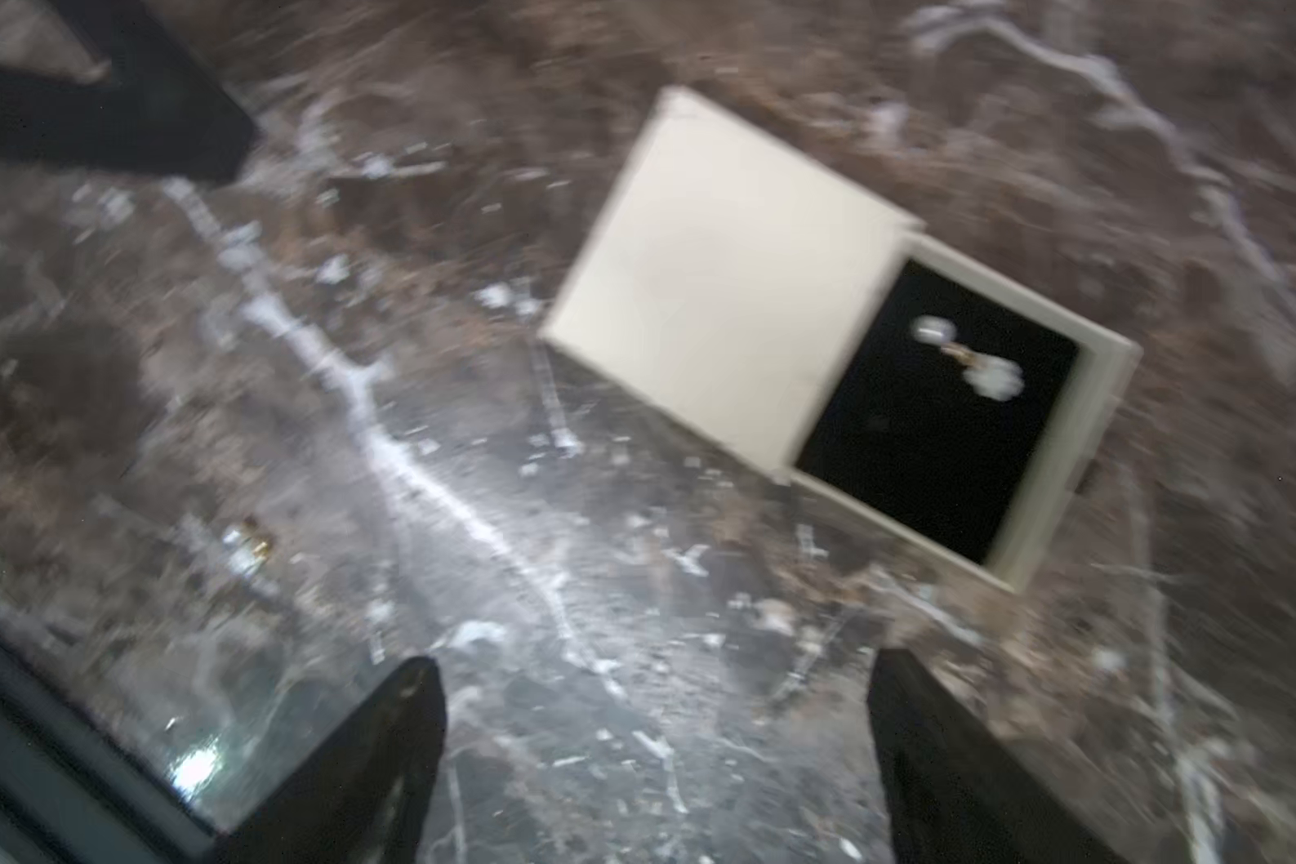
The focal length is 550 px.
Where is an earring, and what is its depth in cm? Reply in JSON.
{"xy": [995, 376], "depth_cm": 16.7}
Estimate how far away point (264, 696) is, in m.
0.208
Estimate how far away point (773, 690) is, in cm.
19.2
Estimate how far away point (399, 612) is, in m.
0.204
